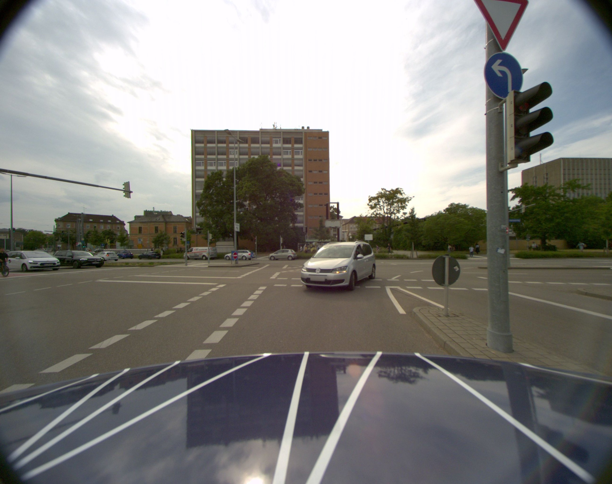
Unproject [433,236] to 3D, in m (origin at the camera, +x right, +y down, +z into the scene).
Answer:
(20.04, -1.27, 34.09)

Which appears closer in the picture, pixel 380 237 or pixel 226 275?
pixel 226 275

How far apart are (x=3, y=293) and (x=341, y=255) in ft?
47.1

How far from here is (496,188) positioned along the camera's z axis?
8.84ft

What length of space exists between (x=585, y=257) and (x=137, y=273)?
46205mm

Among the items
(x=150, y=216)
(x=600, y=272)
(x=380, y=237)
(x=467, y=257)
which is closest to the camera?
(x=600, y=272)

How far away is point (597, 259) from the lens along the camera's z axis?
74.7 ft

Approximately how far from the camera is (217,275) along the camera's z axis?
12.6m

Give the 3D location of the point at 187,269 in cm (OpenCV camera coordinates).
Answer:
(-992, 205, 1776)

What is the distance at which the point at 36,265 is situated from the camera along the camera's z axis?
16.4 metres

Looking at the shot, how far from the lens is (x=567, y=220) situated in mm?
31345

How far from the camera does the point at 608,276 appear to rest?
10.5 m

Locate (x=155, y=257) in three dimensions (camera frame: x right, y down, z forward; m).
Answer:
(-25.67, 2.18, 36.43)

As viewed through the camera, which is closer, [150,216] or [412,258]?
[412,258]

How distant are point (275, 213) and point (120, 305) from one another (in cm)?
3875

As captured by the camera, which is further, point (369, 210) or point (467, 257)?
point (369, 210)

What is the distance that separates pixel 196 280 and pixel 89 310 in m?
4.86

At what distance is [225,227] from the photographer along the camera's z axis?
1584 inches

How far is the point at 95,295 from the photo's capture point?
7.93 m

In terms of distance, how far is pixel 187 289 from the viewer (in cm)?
854

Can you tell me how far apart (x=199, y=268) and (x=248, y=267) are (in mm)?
3989

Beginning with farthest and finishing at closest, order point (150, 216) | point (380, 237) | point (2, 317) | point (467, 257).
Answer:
point (150, 216) → point (380, 237) → point (467, 257) → point (2, 317)

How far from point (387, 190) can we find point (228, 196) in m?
40.7
